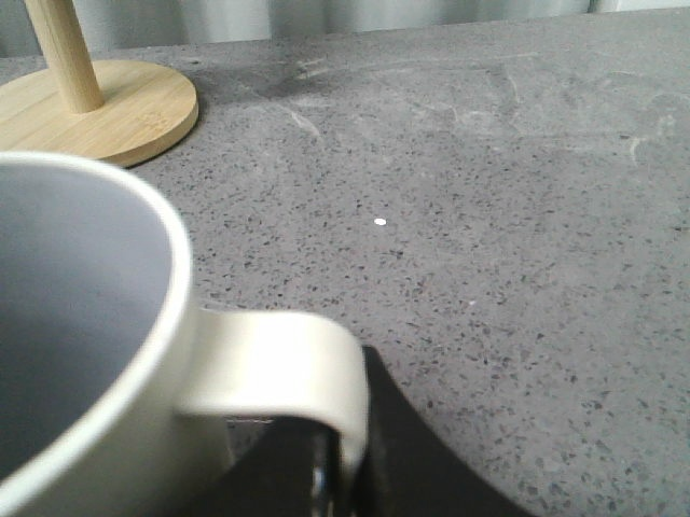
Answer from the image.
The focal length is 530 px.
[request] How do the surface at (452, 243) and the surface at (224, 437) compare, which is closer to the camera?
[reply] The surface at (224, 437) is closest.
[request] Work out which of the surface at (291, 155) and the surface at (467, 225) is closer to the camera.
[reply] The surface at (467, 225) is nearer.
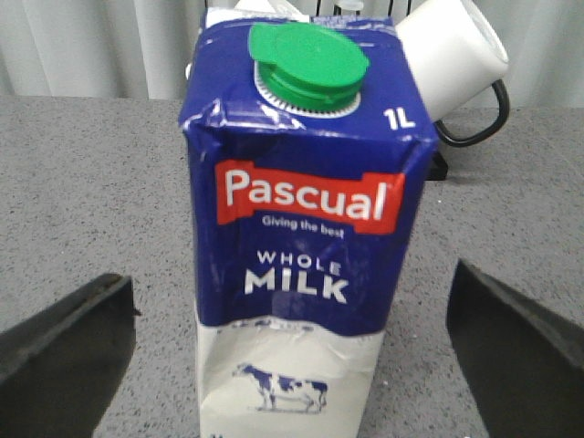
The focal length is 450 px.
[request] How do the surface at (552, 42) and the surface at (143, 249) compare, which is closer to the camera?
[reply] The surface at (143, 249) is closest.
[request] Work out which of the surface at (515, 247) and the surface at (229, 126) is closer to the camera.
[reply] The surface at (229, 126) is nearer.
